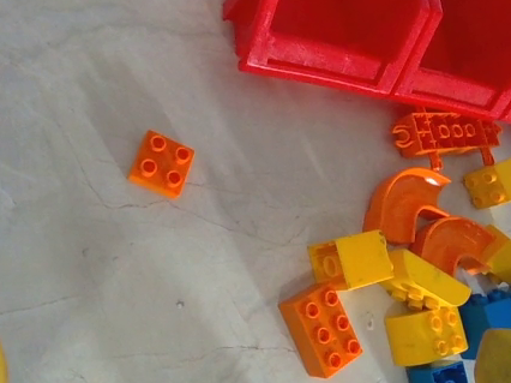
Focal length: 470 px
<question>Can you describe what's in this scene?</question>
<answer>Toy building bricks and other plastic pieces in orange, yellow and blue lie on a pale grey, cracked surface, mostly gathered on the right. One orange brick sits apart on the left. Part of a red plastic container is at the top right.</answer>
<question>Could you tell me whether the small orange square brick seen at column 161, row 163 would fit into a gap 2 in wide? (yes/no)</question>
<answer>Yes</answer>
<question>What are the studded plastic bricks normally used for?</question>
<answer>Building toy models.</answer>
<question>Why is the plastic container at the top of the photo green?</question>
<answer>The container at the top is red, not green.</answer>
